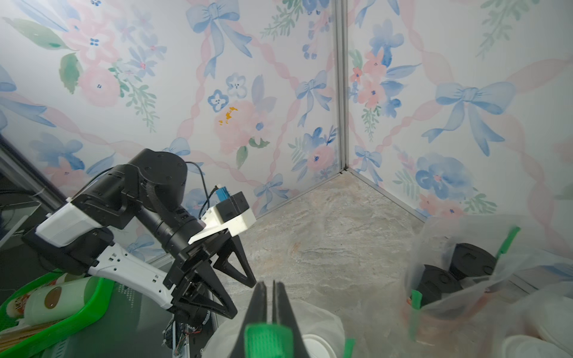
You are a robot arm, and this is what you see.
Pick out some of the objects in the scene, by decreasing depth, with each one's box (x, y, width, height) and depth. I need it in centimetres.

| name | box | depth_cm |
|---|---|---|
| green plastic basket | [0, 273, 114, 85] | 63.0 |
| white bottle | [24, 277, 74, 49] | 61.1 |
| black cup lid | [449, 243, 48, 37] | 37.8 |
| black cup lid | [417, 265, 45, 42] | 36.4 |

